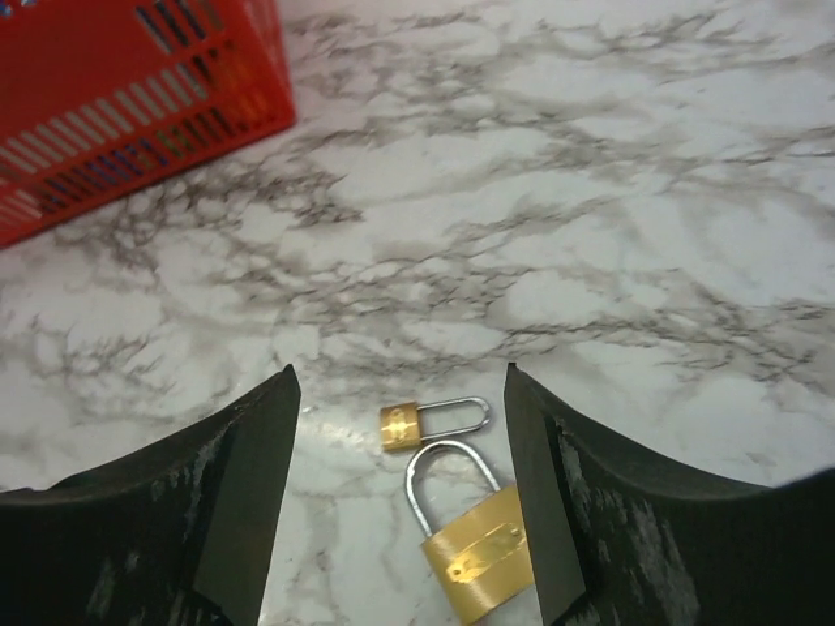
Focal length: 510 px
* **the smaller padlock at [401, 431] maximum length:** 7 cm.
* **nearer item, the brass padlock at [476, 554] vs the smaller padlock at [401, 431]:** The brass padlock.
